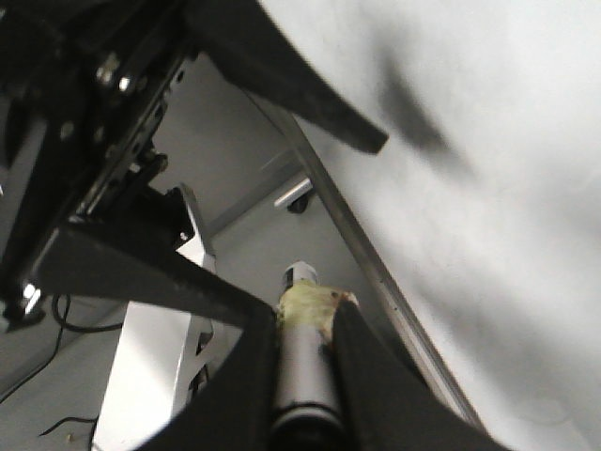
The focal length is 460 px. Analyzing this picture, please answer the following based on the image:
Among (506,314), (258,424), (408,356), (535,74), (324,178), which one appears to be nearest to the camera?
(258,424)

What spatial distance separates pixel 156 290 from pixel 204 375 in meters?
0.46

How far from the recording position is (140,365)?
1.859 ft

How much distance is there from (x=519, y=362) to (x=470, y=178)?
0.268ft

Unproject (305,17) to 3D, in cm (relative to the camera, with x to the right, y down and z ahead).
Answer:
(0.1, -14.4, 33.6)

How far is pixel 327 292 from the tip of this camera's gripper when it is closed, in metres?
0.01

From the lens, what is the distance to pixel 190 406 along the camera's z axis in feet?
0.24

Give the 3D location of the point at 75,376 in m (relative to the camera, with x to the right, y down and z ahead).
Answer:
(-0.750, 0.526, 1.522)

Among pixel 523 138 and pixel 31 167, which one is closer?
pixel 31 167

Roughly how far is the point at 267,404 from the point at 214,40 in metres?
0.13

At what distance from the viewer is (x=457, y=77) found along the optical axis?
0.20 m

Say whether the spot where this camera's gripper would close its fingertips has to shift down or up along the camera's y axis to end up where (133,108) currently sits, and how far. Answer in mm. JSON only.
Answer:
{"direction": "up", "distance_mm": 68}

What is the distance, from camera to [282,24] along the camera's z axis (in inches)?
14.96

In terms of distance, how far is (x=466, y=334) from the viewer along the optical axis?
227 mm

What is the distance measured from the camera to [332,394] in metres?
0.08

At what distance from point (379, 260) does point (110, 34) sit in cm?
20.2

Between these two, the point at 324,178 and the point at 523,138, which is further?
the point at 324,178

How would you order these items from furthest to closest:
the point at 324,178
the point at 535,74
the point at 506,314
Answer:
the point at 324,178
the point at 506,314
the point at 535,74

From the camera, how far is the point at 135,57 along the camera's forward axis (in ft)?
0.49

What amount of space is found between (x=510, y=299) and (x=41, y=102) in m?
0.19

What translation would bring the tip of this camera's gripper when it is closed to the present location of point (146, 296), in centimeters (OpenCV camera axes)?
(-5.9, -0.2, 5.3)

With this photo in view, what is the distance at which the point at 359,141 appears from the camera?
17.2cm

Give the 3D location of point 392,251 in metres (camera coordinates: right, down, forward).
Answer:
(0.053, 0.021, 0.275)

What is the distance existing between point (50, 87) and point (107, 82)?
0.02 m

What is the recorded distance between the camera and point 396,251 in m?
0.27

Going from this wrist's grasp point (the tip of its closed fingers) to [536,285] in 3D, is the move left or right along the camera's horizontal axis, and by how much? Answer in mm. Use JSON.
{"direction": "right", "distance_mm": 91}

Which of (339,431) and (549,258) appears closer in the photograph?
(339,431)
